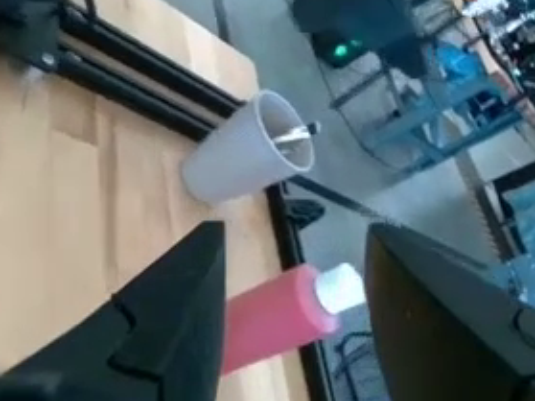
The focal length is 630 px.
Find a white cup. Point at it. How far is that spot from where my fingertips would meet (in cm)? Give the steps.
Where the fingertips would meet: at (305, 249), depth ≈ 10.9 cm
White cup: at (236, 164), depth ≈ 56.7 cm
Ahead = object depth − fingertip depth = 56.7 − 10.9 = 45.8 cm
Right of the fingertips ≈ -1.7 cm
Down from the fingertips ≈ 0.0 cm
Straight-line distance = √(ahead² + right² + down²) = √(45.8² + (-1.7)² + 0.0²) = 45.8 cm
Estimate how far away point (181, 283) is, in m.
0.080
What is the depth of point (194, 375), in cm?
7.6
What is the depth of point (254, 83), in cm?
82.4
